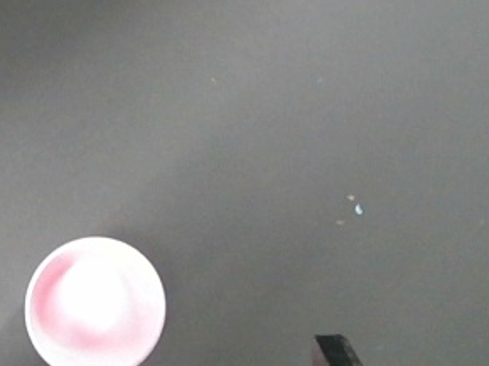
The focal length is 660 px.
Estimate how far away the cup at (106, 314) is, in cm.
36.1
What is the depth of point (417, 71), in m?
0.540
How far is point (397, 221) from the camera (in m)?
0.505
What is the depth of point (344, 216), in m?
0.495
